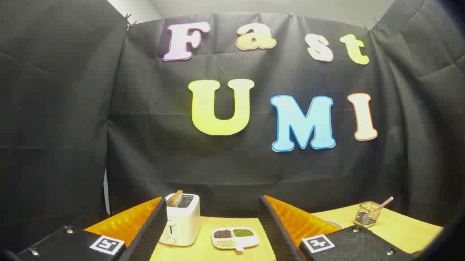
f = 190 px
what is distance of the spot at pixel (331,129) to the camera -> 82.3 cm
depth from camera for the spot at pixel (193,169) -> 78.0 cm
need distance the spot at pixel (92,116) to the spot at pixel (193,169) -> 57.0 cm
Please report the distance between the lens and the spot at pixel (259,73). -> 86.4 cm
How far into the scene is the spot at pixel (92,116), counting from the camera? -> 70.0 cm
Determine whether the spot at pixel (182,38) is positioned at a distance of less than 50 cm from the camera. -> no
